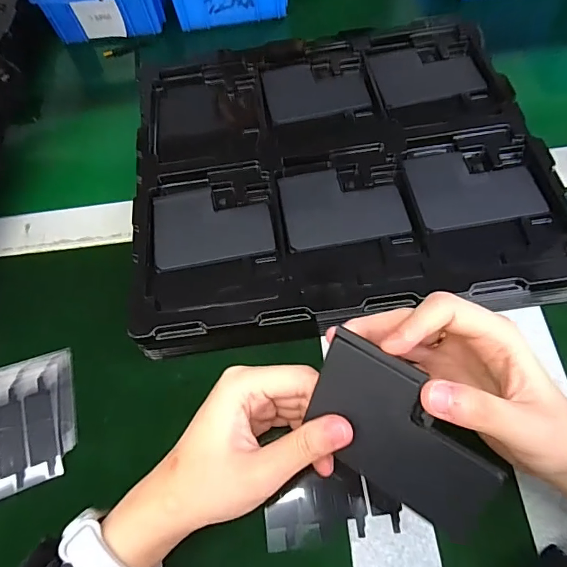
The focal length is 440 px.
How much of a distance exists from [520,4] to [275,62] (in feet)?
1.012

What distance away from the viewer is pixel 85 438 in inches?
12.40

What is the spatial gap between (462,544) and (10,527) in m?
0.282

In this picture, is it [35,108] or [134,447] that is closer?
[134,447]

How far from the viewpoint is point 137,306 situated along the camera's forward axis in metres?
0.307

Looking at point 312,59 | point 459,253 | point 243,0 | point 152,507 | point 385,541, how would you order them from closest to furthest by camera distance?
point 152,507 → point 385,541 → point 459,253 → point 312,59 → point 243,0

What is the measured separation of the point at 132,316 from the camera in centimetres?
30.2

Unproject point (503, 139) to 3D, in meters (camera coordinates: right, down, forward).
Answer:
(0.174, -0.116, 0.347)

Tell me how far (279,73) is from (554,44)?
0.361 m

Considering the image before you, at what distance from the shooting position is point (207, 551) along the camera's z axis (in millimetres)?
282

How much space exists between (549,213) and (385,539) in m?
0.245

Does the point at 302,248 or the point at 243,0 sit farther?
the point at 243,0

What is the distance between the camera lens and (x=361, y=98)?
0.386 metres

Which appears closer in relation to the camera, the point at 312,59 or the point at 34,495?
the point at 34,495

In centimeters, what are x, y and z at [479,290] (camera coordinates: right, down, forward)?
(13.0, 0.3, 29.8)

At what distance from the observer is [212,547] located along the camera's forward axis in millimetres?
283

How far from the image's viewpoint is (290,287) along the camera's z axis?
312 mm

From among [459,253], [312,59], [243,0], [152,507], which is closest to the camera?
[152,507]

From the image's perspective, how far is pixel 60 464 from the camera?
30.5 cm

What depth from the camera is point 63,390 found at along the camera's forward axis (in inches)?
12.85

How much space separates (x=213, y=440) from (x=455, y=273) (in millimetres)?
189

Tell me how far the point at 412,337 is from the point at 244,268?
0.476ft

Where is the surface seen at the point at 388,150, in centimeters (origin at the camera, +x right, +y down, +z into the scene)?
(8.5, -10.9, 35.2)
